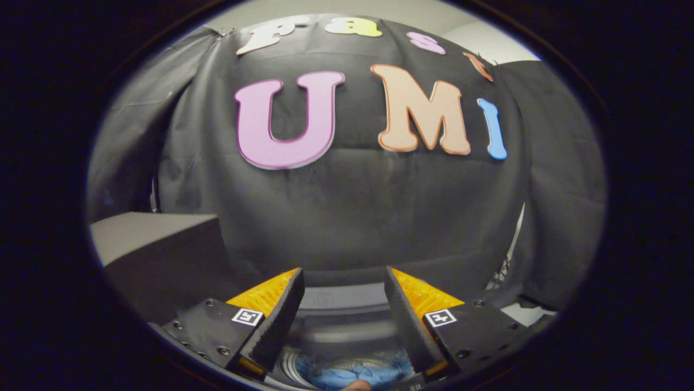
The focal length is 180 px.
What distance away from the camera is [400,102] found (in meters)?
0.270

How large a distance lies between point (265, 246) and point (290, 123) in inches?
10.23

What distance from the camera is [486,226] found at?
0.329 metres

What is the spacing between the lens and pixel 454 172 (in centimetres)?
30.3

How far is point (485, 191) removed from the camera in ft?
1.033

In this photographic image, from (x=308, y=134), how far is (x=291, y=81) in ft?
0.453

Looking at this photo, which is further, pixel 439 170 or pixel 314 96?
pixel 439 170

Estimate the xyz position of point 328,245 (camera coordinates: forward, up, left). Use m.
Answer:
(0.309, -0.088, 0.038)

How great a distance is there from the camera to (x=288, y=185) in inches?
11.16

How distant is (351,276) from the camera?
0.327m

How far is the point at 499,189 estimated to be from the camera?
31.5 cm

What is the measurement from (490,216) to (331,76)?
484 millimetres

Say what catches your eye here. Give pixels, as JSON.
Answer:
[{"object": "blue garment", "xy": [352, 372]}, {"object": "dark box-like block", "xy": [162, 256]}]

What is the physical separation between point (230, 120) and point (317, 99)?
0.179 metres

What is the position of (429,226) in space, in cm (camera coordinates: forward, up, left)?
(32.0, -5.2, -15.5)

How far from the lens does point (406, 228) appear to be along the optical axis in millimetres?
316

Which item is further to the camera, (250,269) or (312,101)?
(250,269)
